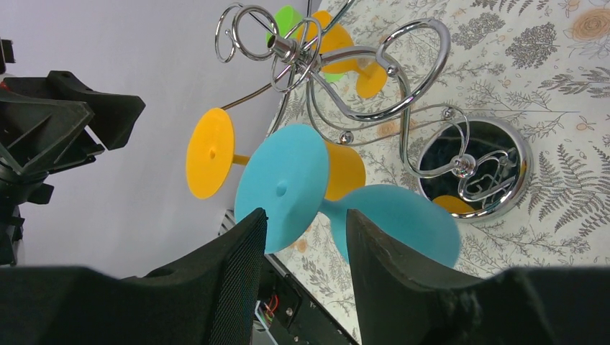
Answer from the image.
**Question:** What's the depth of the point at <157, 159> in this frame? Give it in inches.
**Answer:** Roughly 29.7 inches

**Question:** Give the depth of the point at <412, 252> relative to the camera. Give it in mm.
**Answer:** Roughly 91 millimetres

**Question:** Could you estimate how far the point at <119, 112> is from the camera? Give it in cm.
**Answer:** Roughly 31.0 centimetres

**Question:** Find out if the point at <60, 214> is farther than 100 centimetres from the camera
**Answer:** No

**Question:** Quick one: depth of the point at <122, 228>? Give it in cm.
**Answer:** Roughly 75.9 centimetres

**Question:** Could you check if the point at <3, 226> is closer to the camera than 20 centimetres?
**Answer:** No

